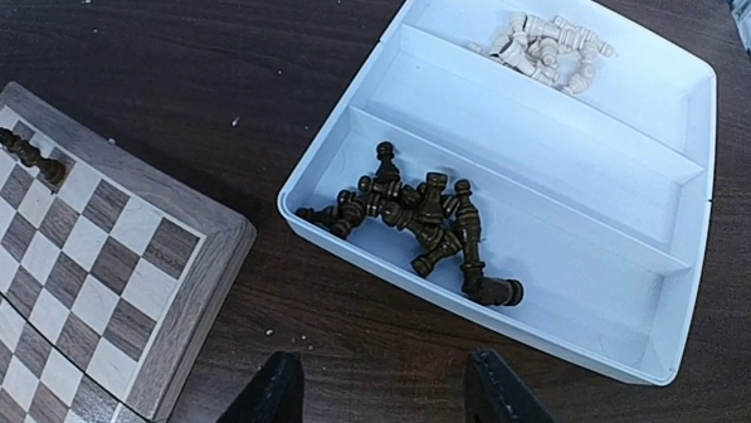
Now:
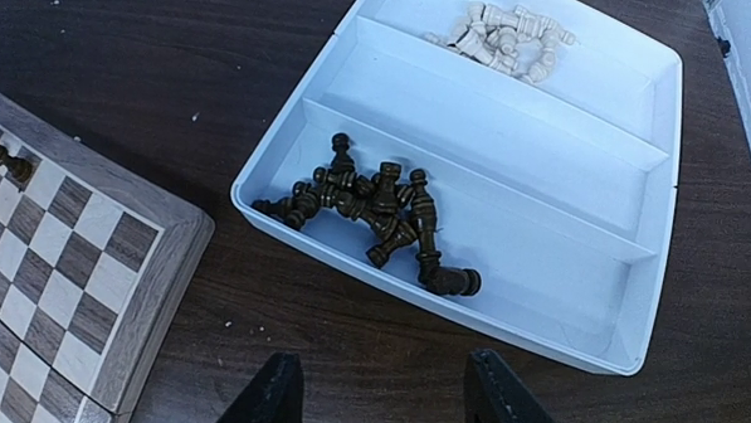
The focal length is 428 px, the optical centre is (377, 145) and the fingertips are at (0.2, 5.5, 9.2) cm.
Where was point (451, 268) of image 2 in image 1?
[496, 278]
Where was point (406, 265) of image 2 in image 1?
[450, 274]
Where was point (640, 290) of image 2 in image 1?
[674, 302]
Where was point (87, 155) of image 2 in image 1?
[123, 158]
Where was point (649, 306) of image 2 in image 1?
[683, 318]
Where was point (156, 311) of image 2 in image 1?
[197, 319]
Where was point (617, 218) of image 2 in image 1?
[652, 230]
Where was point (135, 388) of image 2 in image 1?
[171, 395]
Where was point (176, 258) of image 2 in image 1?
[218, 266]
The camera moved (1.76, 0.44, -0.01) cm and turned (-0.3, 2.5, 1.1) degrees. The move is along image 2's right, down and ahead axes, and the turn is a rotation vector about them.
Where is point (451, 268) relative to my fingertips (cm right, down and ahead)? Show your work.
Match in image 1: (496, 278)
Lens distortion: too large to triangulate
Estimated depth ≈ 24.1 cm
Right of the camera ≈ 4.4 cm
Down from the camera ≈ 7.2 cm
Offset = (right, down, depth) - fingertips = (4.4, 7.2, 24.1) - (0.2, 5.5, 9.2) = (4.2, 1.7, 14.9) cm
Between the fingers? no
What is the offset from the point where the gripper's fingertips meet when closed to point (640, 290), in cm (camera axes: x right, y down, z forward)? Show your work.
Match in image 1: (674, 302)
Lens distortion: too large to triangulate
Estimated depth ≈ 23.5 cm
Right of the camera ≈ 17.5 cm
Down from the camera ≈ 9.6 cm
Offset = (right, down, depth) - fingertips = (17.5, 9.6, 23.5) - (0.2, 5.5, 9.2) = (17.3, 4.1, 14.3) cm
Between the fingers? no
